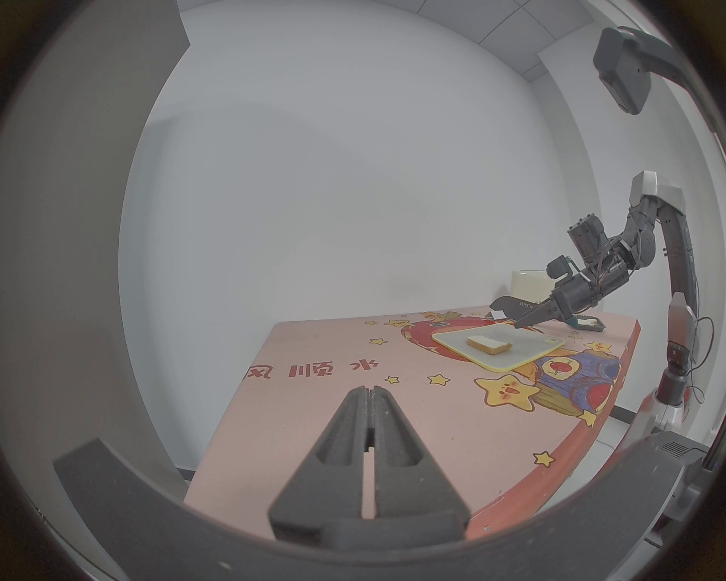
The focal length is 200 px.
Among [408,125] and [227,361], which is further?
[408,125]

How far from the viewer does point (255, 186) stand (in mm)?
535

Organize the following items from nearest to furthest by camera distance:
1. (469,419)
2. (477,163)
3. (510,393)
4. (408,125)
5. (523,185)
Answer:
(469,419)
(510,393)
(408,125)
(477,163)
(523,185)

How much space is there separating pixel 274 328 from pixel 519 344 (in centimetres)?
59.8

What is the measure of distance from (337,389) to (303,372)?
6.9 cm

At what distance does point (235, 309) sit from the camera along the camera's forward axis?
0.547m

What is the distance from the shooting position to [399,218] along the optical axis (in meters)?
0.678

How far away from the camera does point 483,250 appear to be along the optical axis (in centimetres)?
79.8

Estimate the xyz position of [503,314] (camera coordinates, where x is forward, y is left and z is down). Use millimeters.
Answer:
(547, -436, 71)

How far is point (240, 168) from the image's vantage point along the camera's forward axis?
0.513 meters

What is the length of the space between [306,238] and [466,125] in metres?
0.966

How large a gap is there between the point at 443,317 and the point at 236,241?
71.4 centimetres

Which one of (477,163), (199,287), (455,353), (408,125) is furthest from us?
(477,163)

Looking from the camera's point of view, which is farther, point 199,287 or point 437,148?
point 437,148

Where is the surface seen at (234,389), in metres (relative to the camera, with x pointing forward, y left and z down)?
(0.550, 0.455, 0.336)

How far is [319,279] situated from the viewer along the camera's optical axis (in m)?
0.619

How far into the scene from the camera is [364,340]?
16.86 inches

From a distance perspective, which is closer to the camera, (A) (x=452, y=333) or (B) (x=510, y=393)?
(B) (x=510, y=393)

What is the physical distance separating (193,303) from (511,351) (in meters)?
0.857

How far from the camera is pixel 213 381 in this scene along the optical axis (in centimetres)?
52.9

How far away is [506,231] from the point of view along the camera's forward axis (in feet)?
2.743

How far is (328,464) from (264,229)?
649 mm

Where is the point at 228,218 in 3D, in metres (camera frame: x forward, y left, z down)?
(0.521, 0.441, -0.232)
